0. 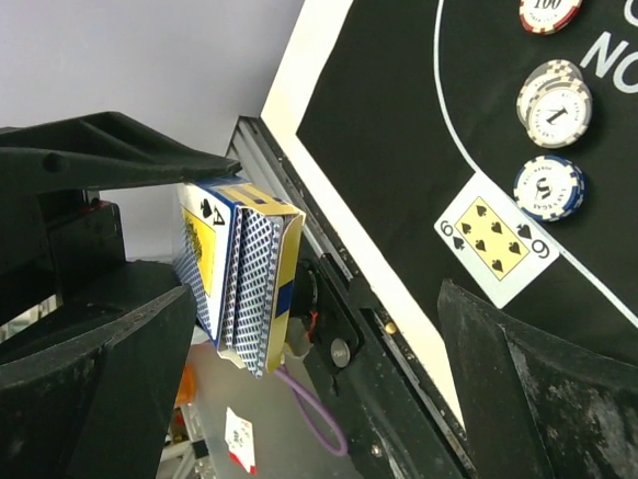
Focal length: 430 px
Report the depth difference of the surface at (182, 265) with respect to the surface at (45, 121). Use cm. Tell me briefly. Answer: Around -30.8 cm, I think.
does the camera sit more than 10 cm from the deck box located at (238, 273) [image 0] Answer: yes
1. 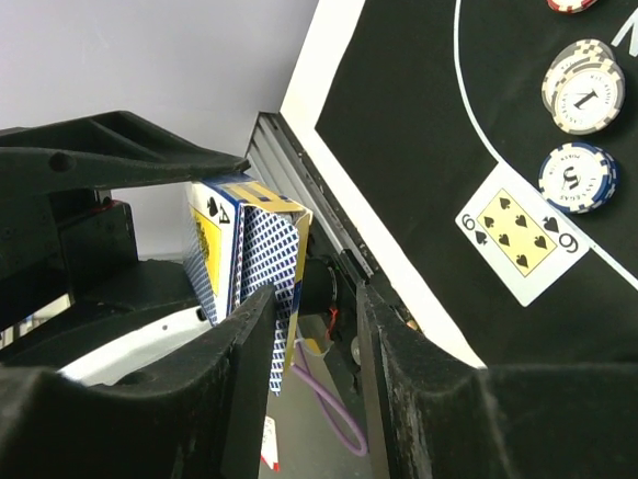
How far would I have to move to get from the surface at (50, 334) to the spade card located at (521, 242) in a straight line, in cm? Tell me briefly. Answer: They're about 28.6 cm apart.
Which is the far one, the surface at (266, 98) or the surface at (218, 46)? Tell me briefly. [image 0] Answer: That's the surface at (266, 98).
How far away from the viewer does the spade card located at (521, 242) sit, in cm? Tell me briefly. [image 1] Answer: Depth: 29.7 cm.
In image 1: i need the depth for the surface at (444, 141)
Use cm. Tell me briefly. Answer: I'd say 35.3 cm.
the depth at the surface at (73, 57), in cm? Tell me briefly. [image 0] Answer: I'd estimate 49.5 cm.
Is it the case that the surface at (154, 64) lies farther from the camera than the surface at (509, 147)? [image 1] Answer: yes
